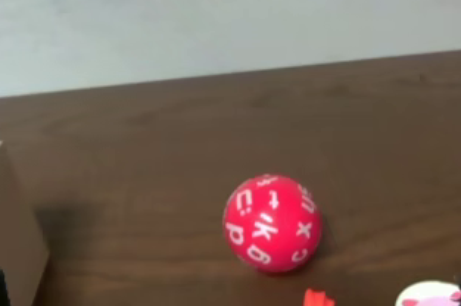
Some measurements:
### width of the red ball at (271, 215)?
60 millimeters

